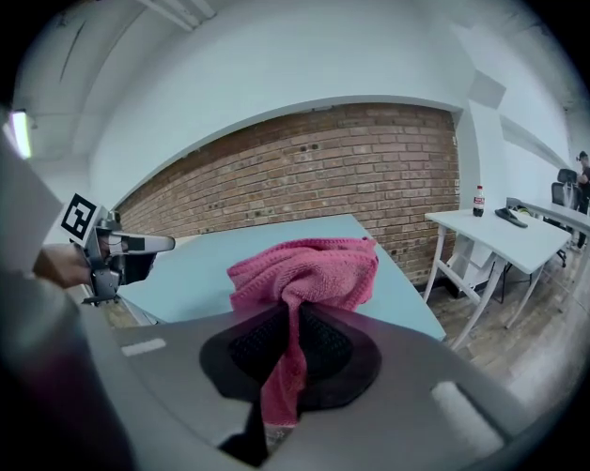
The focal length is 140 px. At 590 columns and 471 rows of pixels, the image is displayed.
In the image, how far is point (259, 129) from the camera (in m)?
0.757

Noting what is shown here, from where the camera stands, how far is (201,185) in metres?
0.947

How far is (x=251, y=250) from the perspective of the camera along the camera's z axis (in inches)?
21.70

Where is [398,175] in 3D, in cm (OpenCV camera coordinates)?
(63.3, -36.3, 71.3)

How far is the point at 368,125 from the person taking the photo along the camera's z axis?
0.648 m

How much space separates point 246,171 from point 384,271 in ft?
3.047

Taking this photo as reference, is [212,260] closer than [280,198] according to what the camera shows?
Yes

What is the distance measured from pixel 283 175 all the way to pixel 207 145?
0.635 metres

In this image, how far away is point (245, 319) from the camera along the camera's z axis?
73 millimetres

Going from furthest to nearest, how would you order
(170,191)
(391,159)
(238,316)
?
(170,191) → (391,159) → (238,316)

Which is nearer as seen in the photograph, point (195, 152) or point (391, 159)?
point (391, 159)

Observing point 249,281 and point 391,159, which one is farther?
point 391,159

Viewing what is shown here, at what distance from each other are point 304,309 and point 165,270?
0.704 m

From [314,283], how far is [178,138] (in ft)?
4.187

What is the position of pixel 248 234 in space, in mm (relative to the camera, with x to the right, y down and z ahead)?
(-273, -8, 812)

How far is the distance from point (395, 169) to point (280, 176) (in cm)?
71.6

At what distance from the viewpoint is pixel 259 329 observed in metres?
0.070

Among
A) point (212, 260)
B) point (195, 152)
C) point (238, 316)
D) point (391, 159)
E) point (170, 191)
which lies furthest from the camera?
point (170, 191)

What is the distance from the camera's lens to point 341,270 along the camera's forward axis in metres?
0.096

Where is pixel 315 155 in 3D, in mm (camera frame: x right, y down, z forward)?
(119, -474, 765)

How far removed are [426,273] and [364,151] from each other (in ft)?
3.438

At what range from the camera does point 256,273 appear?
0.339 ft

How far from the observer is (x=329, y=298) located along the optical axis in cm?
9.6
